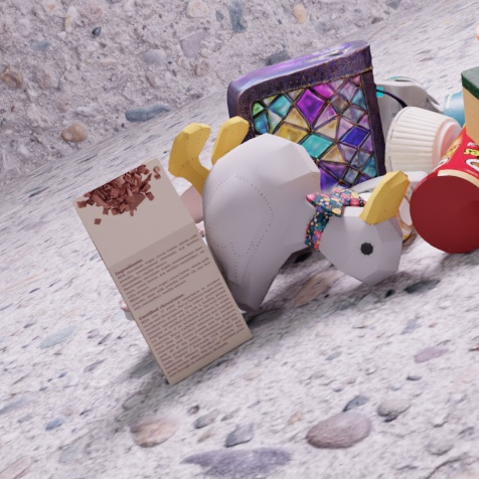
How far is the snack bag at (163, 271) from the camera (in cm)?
94.3
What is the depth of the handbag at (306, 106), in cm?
114.8
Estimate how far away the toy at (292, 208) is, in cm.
97.7
